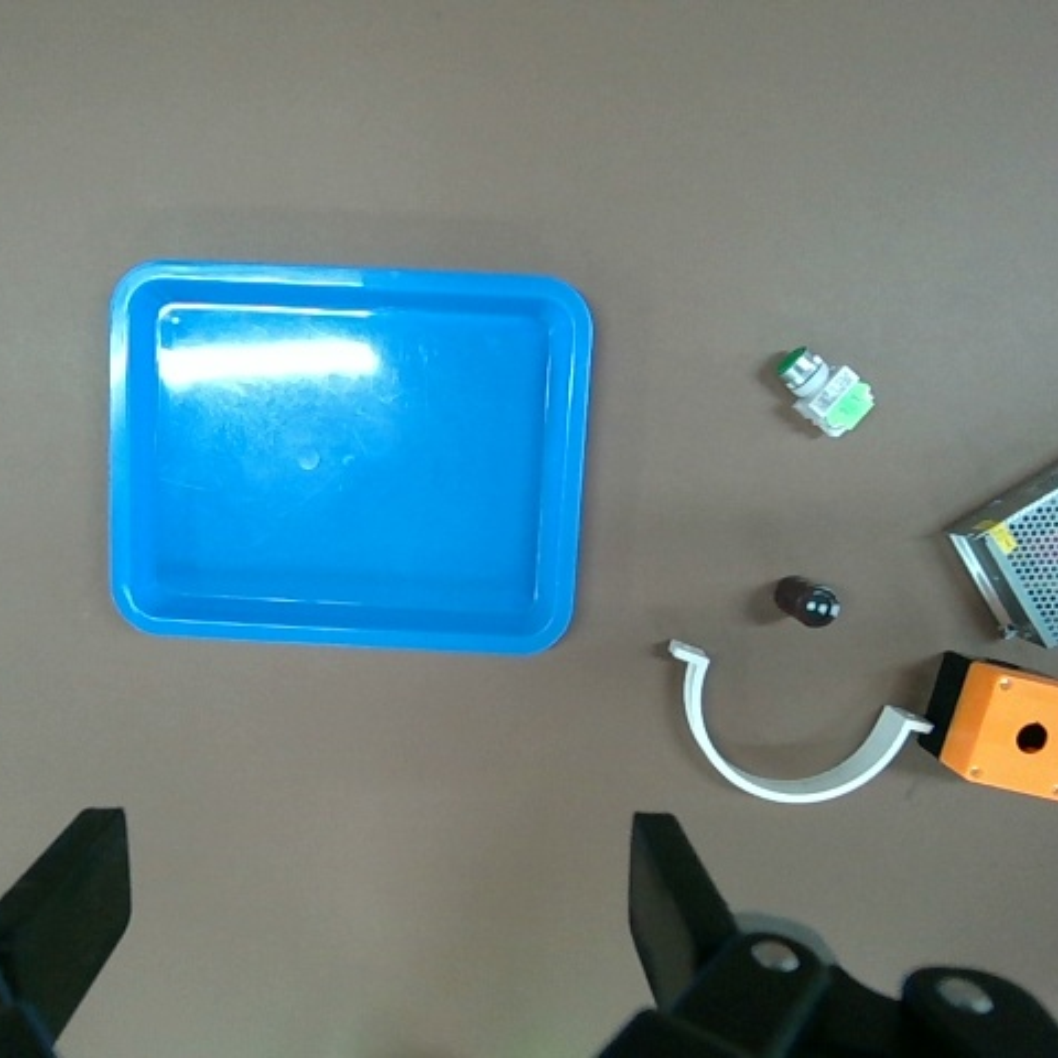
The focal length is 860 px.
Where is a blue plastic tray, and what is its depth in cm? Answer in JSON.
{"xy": [349, 441], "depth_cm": 62.6}
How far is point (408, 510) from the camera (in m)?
0.63
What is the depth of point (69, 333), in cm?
62.0
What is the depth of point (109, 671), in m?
0.66
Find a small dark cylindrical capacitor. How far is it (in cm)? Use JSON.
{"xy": [805, 600], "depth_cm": 59.5}
